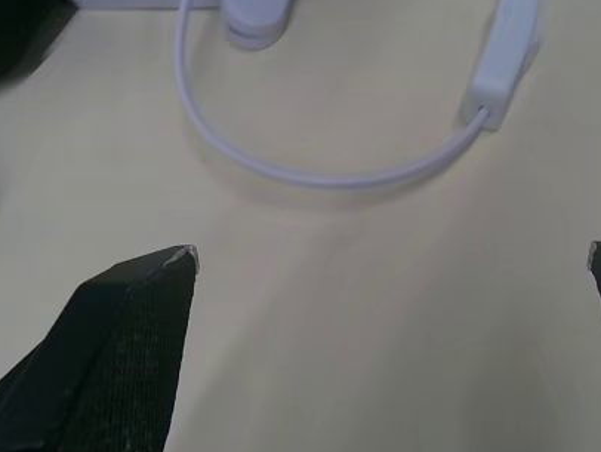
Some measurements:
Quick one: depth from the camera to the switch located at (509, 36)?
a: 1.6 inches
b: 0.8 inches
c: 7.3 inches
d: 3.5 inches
c
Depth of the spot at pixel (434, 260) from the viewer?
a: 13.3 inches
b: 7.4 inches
b
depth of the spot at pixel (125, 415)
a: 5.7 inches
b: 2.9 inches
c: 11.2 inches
b
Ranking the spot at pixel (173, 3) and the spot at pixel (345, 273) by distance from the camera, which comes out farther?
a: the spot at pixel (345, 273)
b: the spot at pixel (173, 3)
b
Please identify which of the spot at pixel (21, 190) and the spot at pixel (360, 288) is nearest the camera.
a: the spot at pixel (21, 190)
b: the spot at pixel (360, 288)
b
